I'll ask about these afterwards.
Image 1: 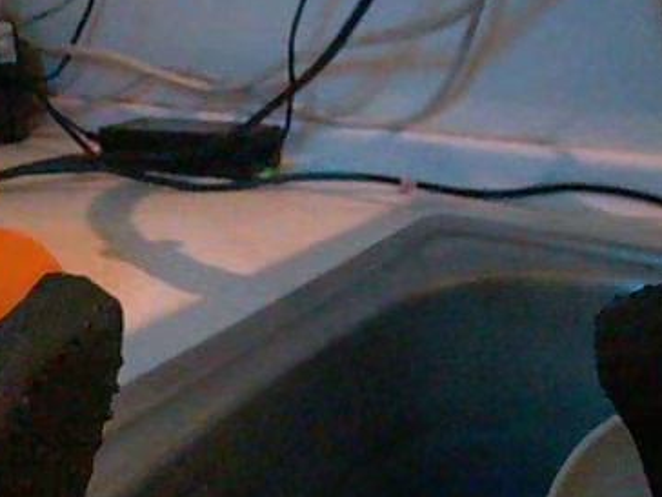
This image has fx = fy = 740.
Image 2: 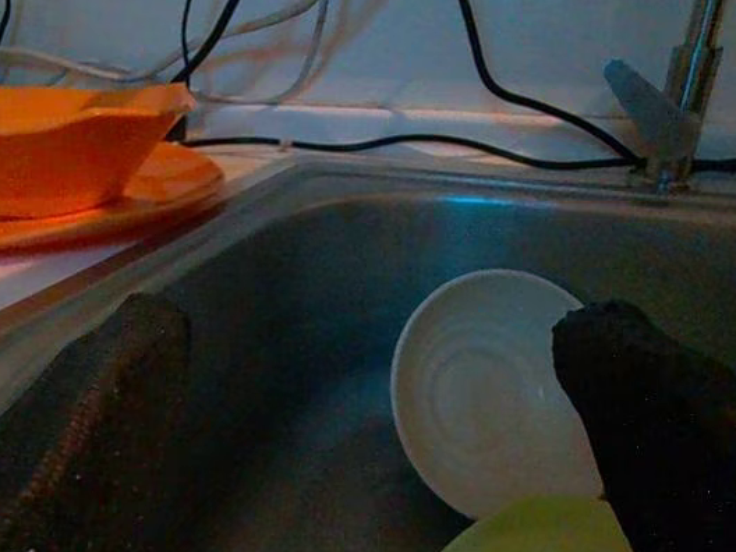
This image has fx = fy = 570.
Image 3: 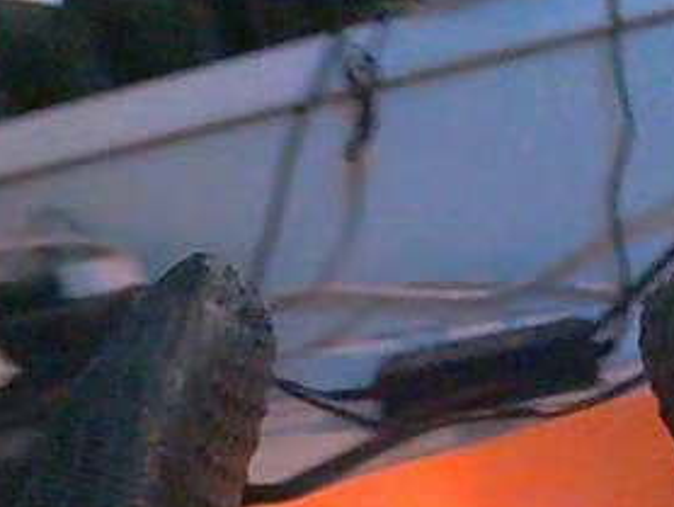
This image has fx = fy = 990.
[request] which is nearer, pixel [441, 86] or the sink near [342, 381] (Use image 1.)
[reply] the sink near [342, 381]
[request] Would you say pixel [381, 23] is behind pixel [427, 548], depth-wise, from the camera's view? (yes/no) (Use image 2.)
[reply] yes
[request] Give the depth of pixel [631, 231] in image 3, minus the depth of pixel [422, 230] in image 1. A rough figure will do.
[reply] 158 mm
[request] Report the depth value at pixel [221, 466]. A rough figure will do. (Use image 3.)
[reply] 87 mm
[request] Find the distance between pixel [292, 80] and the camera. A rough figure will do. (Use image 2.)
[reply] 488 mm
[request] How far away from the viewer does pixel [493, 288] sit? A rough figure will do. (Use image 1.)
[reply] 357 mm
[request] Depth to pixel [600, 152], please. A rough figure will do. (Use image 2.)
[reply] 419 mm
